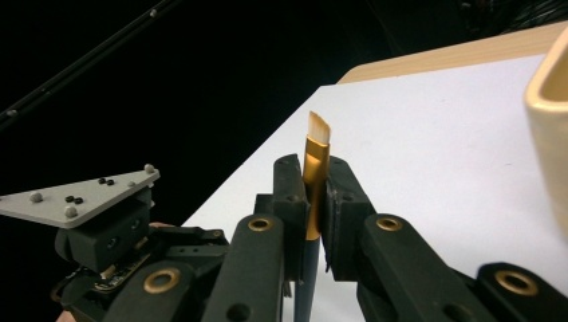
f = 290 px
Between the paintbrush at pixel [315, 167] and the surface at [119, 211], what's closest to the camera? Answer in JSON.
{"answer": "paintbrush at pixel [315, 167]"}
